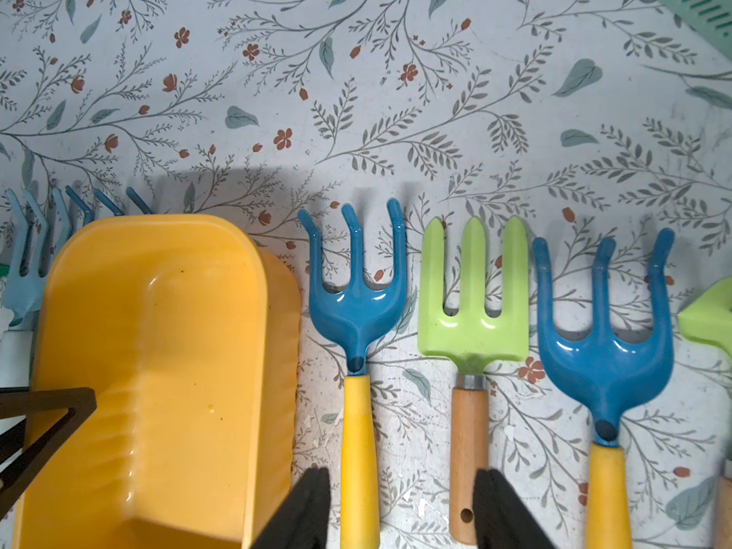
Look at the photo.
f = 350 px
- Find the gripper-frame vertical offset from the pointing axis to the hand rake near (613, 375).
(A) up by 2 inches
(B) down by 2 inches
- B
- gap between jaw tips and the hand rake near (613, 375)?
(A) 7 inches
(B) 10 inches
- A
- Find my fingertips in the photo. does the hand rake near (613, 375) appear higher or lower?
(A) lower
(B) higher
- B
